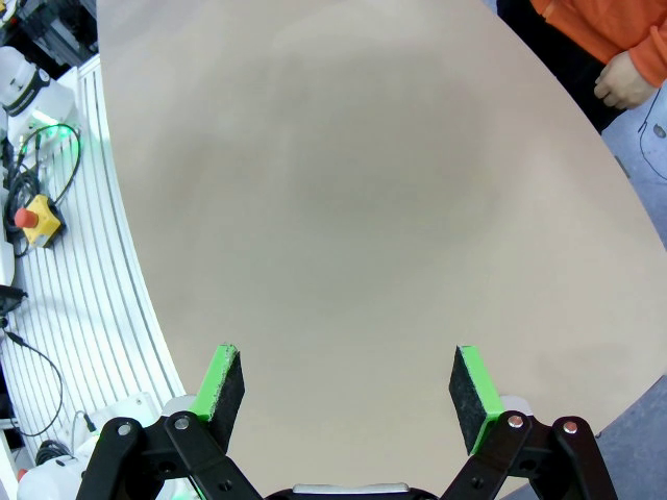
**Tell me how far into the scene pixel (x=137, y=39) sits, measured from the camera.**
52.4 cm.

**Tell me how far into the scene pixel (x=637, y=201) sits, measured from the camera.**
36.9 cm.

**Tell me how far into the scene pixel (x=221, y=51) sits, measured from the camera.**
48.4 cm.

**Tell me how far into the scene pixel (x=311, y=324) sits, measured from the camera.**
38.9 cm.

